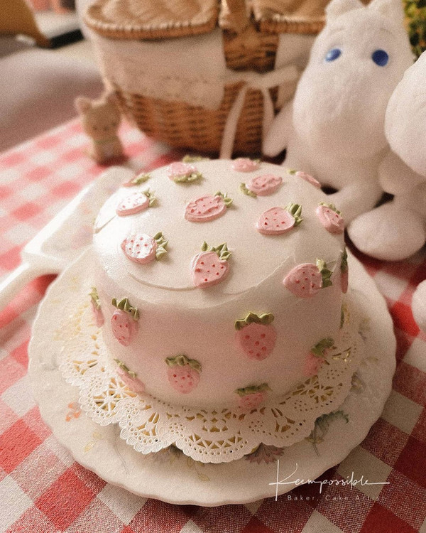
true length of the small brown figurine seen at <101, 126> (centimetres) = 5.9
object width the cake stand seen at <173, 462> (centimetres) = 19.6
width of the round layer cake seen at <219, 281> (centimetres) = 14.6
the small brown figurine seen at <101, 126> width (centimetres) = 3.7
